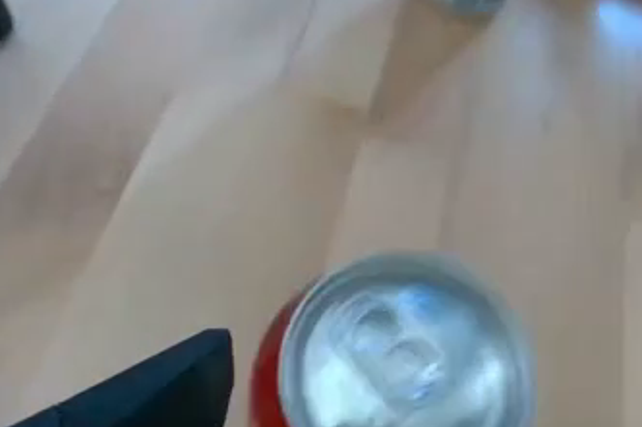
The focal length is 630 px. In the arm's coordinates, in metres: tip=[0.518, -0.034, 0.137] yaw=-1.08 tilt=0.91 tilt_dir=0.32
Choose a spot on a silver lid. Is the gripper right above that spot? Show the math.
Silver lid: pixel (407, 391)
Going straight down, the gripper lands at: (404, 406)
Gap right in the image ≈ 0.000 m
Gap up in the image ≈ 0.004 m
Image right, in the arm's axes = (cos(yaw), sin(yaw)) = (cos(-1.08), sin(-1.08)) = (0.471, -0.882)
Image up, in the arm's axes = (-sin(yaw), cos(yaw)) = (0.882, 0.471)
Move = gap right × image right + gap up × image up = 0.000 × (0.471, -0.882) + 0.004 × (0.882, 0.471) = (0.004, 0.002) m
Goal = tip + move = (0.518, -0.034) + (0.004, 0.002) = (0.522, -0.032) m
Length of the move = √(0.004² + 0.002²) = 0.004 m
Lined up (within 0.02 m)? 0.004 < 0.02, so yes
